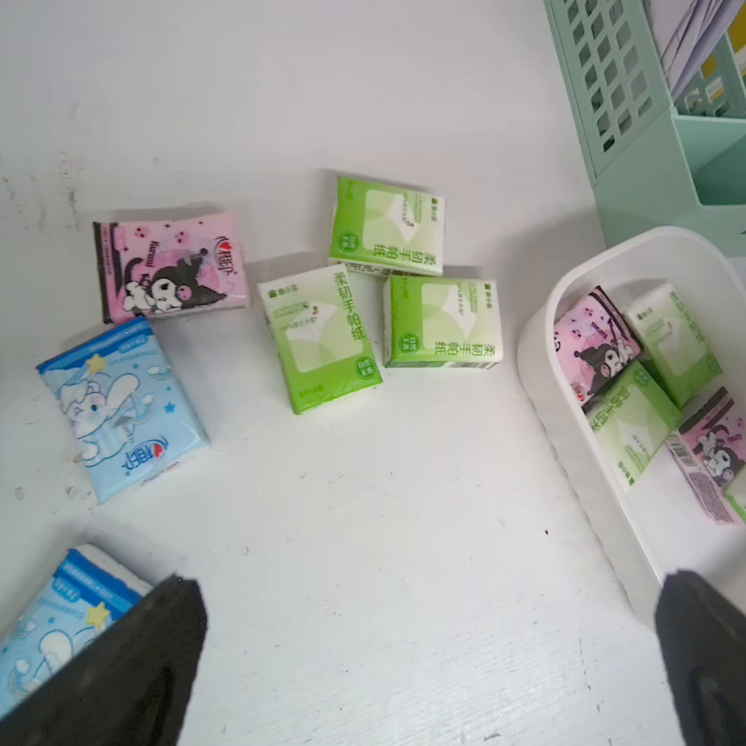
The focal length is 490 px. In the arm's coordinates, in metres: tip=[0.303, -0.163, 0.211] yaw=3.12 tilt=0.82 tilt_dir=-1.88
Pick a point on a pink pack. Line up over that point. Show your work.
Pink pack: at (171, 267)
Where the gripper would land: (330, 525)
Error right in the image ~ -0.097 m
Error up in the image ~ 0.128 m
Image right, in the arm's axes = (cos(yaw), sin(yaw)) = (cos(3.12), sin(3.12)) = (-1.000, 0.022)
Image up, in the arm's axes = (-sin(yaw), cos(yaw)) = (-0.022, -1.000)
Move = error right * image right + error up * image up = -0.097 * (-1.000, 0.022) + 0.128 * (-0.022, -1.000) = (0.094, -0.130) m
New position = tip + move = (0.303, -0.163) + (0.094, -0.130) = (0.397, -0.293) m
Length of the move = sqrt(0.094**2 + (-0.130)**2) = 0.160 m
Lined up before moving (within 0.02 m)? 0.160 >= 0.02, so no
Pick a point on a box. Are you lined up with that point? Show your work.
Box: at (439, 312)
Where the gripper would land: (330, 525)
Error right in the image ~ 0.056 m
Error up in the image ~ 0.117 m
Image right, in the arm's axes = (cos(yaw), sin(yaw)) = (cos(3.12), sin(3.12)) = (-1.000, 0.022)
Image up, in the arm's axes = (-sin(yaw), cos(yaw)) = (-0.022, -1.000)
Move = error right * image right + error up * image up = 0.056 * (-1.000, 0.022) + 0.117 * (-0.022, -1.000) = (-0.059, -0.116) m
New position = tip + move = (0.303, -0.163) + (-0.059, -0.116) = (0.244, -0.279) m
Length of the move = sqrt((-0.059)**2 + (-0.116)**2) = 0.130 m
Lined up (within 0.02 m)? 0.130 >= 0.02, so no
